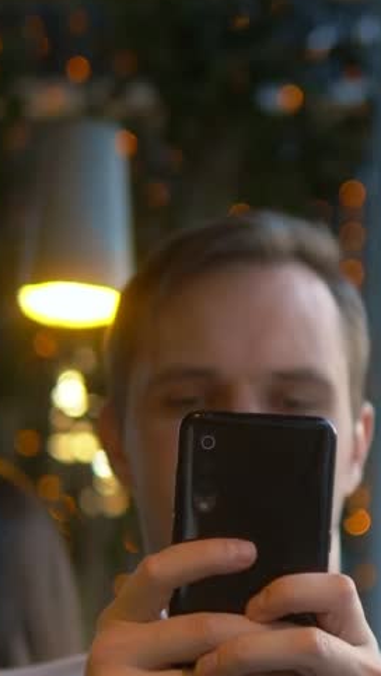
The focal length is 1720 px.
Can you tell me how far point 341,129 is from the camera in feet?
16.0

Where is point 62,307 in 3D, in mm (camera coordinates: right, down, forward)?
(-270, -64, 3663)

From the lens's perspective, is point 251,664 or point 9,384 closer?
point 251,664

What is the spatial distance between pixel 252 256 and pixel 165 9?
3465 millimetres

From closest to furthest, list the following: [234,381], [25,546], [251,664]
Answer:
[251,664] → [234,381] → [25,546]

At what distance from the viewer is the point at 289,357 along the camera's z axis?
1.43 metres

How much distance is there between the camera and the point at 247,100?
485 centimetres

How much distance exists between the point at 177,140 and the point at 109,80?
0.27 m

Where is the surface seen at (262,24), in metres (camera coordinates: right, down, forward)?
(0.21, -0.89, 4.94)

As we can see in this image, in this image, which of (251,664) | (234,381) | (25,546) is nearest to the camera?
(251,664)

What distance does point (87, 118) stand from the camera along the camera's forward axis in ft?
12.4

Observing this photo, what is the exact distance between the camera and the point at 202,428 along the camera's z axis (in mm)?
1070

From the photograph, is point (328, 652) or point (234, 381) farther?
point (234, 381)

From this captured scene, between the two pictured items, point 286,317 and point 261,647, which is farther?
point 286,317

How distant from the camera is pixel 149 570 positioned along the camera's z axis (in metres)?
1.01

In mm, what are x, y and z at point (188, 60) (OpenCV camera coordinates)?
(-4, -770, 4849)

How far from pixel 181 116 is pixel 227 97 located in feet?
0.47

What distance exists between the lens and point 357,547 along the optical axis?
4915 mm

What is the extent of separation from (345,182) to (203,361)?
3526mm

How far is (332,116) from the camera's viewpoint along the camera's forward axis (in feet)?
16.3

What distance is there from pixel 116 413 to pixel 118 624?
0.55 metres

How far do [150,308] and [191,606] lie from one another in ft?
1.65

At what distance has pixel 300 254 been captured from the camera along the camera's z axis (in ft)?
5.06
